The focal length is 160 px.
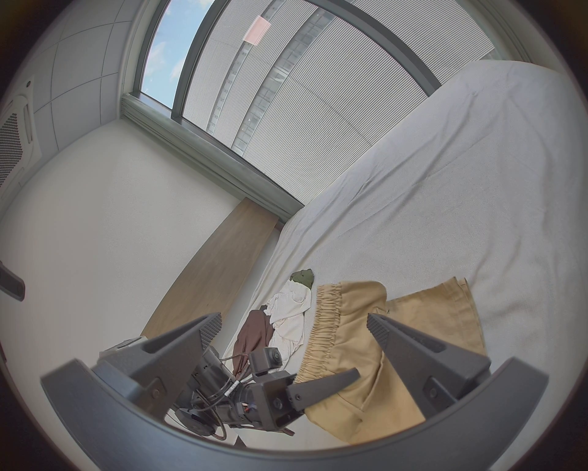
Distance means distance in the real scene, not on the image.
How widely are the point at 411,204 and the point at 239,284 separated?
41.53 inches

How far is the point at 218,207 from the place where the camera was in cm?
130.5

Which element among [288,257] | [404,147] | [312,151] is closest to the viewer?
[404,147]

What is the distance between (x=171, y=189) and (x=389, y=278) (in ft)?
5.09

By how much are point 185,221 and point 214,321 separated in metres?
1.27

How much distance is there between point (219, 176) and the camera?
1326mm

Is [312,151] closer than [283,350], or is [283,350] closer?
[283,350]

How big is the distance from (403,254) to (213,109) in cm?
167.3

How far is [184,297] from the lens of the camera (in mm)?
823

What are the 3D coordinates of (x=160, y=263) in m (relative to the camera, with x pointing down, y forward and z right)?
(0.181, 0.843, -0.871)

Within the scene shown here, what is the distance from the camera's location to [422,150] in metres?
0.41

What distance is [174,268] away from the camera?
883 millimetres

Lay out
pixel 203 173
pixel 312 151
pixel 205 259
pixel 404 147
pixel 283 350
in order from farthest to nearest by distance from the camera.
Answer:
pixel 203 173
pixel 312 151
pixel 205 259
pixel 404 147
pixel 283 350

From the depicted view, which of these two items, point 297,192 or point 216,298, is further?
point 297,192

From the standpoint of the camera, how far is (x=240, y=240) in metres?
1.22

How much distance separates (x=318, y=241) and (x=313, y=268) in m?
0.14

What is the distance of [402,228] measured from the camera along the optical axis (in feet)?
1.12

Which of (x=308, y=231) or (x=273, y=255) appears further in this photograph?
(x=273, y=255)

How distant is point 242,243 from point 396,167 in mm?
1105

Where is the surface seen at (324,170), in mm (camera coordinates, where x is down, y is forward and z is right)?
(-526, 1205, 250)

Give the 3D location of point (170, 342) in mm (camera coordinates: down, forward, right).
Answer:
(45, 49, -52)

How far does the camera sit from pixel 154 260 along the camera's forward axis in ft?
2.72

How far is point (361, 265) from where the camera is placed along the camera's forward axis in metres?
0.40
